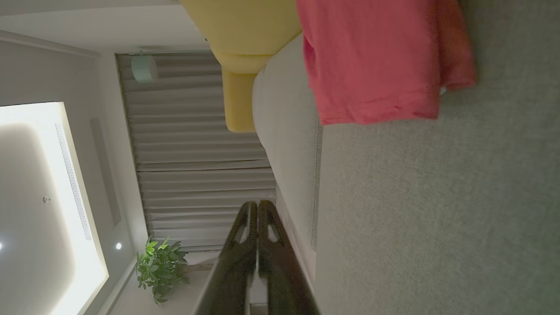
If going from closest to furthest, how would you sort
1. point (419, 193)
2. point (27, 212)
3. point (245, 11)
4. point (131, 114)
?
point (419, 193), point (245, 11), point (27, 212), point (131, 114)

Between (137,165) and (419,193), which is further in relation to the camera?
(137,165)

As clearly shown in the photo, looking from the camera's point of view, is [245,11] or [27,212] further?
[27,212]

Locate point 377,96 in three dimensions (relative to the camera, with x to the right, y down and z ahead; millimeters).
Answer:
(60, -37, 176)

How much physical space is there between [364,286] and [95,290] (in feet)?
12.11

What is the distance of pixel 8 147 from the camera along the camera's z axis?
2011 mm

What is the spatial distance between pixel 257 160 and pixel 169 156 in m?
1.24

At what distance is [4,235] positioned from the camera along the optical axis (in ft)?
6.20

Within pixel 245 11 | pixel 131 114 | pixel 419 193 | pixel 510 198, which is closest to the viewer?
pixel 510 198

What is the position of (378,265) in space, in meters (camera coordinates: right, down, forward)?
(0.080, 0.088, 0.213)

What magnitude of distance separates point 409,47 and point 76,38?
299.5cm

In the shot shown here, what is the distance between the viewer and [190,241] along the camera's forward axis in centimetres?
397.9

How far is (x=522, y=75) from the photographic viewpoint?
4.58 inches

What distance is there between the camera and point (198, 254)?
3.96 meters

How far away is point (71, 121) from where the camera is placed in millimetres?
2709

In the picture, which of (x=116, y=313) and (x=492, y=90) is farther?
(x=116, y=313)

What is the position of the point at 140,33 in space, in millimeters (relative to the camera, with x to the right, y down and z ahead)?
(-1178, -1057, 2251)

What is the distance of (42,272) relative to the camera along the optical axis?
2.25 metres

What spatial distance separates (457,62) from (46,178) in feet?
10.98

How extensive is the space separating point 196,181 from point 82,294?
1.96m

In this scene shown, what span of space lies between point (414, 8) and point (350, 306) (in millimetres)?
258

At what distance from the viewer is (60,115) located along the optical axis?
2542 mm

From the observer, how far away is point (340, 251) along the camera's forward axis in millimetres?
293
